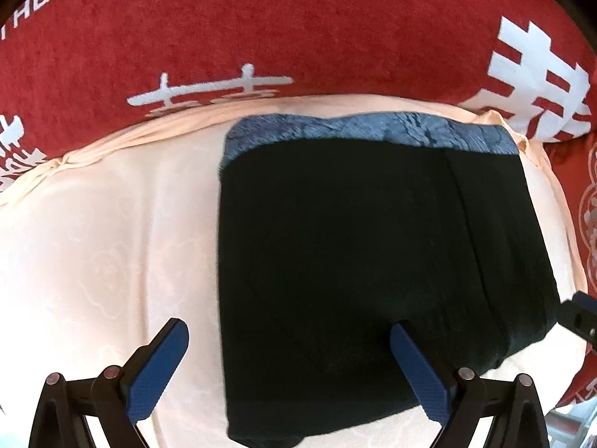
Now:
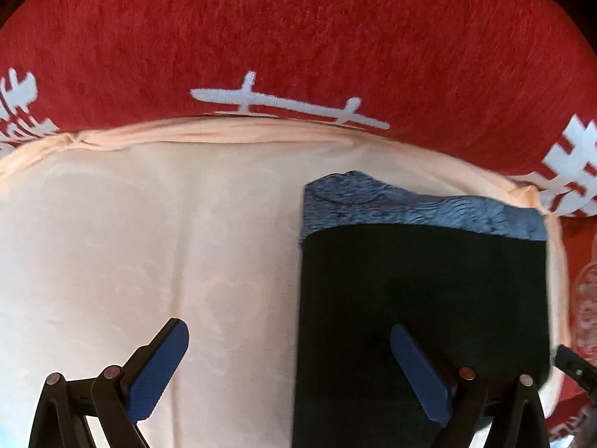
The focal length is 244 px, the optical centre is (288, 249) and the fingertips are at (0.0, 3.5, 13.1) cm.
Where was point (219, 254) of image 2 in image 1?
[170, 223]
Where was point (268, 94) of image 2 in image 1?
[179, 85]
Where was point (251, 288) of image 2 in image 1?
[193, 244]
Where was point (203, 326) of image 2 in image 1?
[160, 287]
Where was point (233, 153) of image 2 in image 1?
[177, 142]
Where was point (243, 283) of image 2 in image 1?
[187, 242]
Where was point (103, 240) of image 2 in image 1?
[84, 235]
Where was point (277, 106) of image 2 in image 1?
[189, 92]
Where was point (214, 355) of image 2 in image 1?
[169, 311]
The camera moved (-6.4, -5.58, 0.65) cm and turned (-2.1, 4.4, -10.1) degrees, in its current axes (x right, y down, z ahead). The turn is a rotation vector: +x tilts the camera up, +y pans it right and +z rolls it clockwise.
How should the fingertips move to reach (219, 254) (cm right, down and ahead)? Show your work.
In image 1: (170, 223)
Lens distortion: too large to triangulate
Depth ≈ 18.8 cm
Right of the camera = (x - centre x) * depth / focal length = (219 - 288) * 18.8 / 244 = -5.3 cm
Down from the camera = (y - centre y) * depth / focal length = (254 - 249) * 18.8 / 244 = 0.4 cm
Offset = (right, down, depth) - fingertips = (-5.3, 0.4, 18.8) - (0.0, 3.5, 13.1) = (-5.3, -3.1, 5.7) cm
Is that point where the fingertips would close? no
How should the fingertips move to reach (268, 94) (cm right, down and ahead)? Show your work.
In image 1: (179, 85)
Lens distortion: too large to triangulate
Depth ≈ 13.9 cm
Right of the camera ≈ -1.3 cm
Down from the camera ≈ -10.3 cm
Offset = (right, down, depth) - fingertips = (-1.3, -10.3, 13.9) - (0.0, 3.5, 13.1) = (-1.3, -13.8, 0.8) cm
Is that point where the fingertips would close? no
